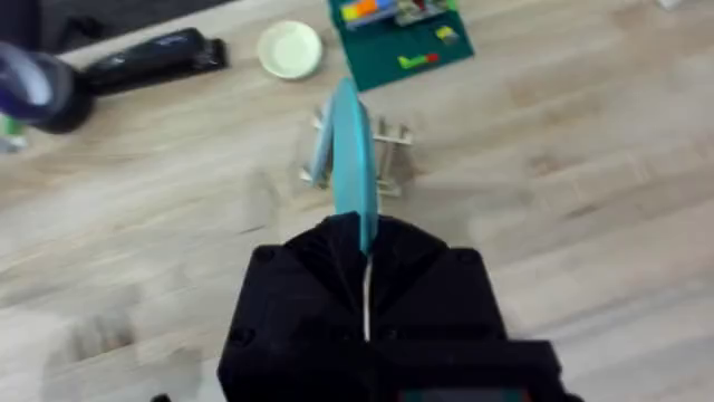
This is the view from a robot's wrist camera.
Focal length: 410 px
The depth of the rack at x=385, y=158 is 515 millimeters.
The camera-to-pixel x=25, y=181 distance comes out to 540 millimeters.
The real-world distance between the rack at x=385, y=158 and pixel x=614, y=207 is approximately 287 millimeters.
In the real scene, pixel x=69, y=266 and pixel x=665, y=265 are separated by 738 millimeters, point to point.
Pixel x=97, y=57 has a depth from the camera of 555 millimeters.
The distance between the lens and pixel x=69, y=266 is 520 millimeters.
